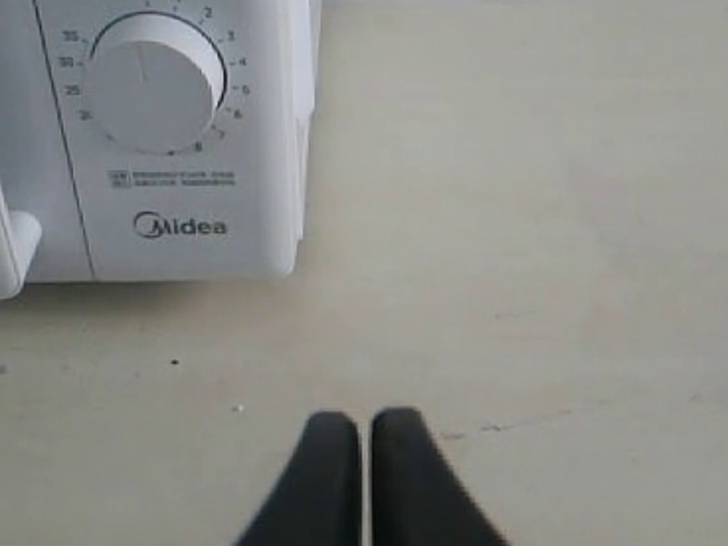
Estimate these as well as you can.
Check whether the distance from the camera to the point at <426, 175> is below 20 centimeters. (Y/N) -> N
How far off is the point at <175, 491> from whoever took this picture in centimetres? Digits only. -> 33.4
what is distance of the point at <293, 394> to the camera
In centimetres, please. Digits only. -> 36.9
